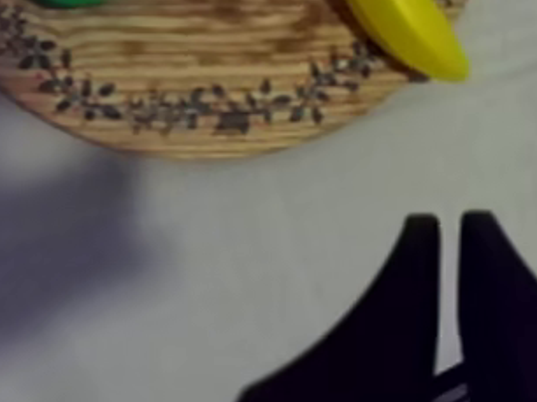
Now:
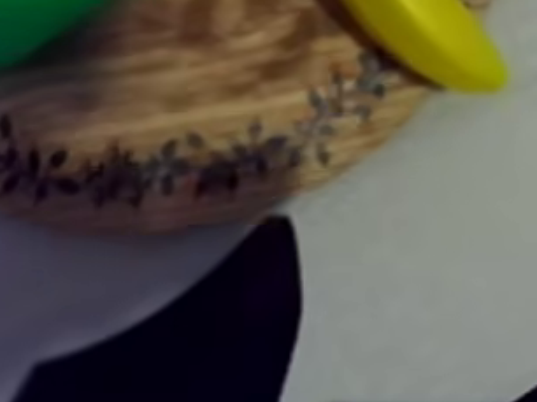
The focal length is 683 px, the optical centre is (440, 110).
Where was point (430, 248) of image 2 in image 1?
[394, 210]
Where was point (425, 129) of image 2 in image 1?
[398, 110]
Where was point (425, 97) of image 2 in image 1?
[401, 82]
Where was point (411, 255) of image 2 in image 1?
[378, 213]
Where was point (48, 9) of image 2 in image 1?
out of view
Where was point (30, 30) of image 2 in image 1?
out of view
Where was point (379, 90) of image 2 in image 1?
[366, 71]
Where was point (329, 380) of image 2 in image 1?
[300, 312]
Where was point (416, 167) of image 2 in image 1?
[388, 140]
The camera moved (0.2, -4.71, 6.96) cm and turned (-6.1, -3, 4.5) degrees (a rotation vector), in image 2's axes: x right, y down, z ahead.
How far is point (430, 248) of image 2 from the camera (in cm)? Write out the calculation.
Same point in image 1: (394, 210)
Lens distortion: small
Corrected for the turn = (394, 210) rotated by (6.1, 3, -4.5) degrees = (435, 138)
Shift in y = 138 - 248 = -110 px
Pixels from centre = 138 - 110 = 28 px
Depth = (focal length * move down - pixels from centre * move ahead) / shift = (683 * (-4.71) - 28 * 6.96) / (-110) = (-3216.93 - 194.88) / (-110) = -3411.81 / (-110) = 31.0 cm
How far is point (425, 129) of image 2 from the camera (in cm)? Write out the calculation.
Same point in image 1: (398, 110)
Lens distortion: small
Corrected for the turn = (398, 110) rotated by (6.1, 3, -4.5) degrees = (431, 39)
Shift in y = 39 - 129 = -90 px
Pixels from centre = 39 - 110 = -71 px
Depth = (focal length * move down - pixels from centre * move ahead) / shift = (683 * (-4.71) - (-71) * 6.96) / (-90) = (-3216.93 - (-494.16)) / (-90) = -2722.77 / (-90) = 30.3 cm
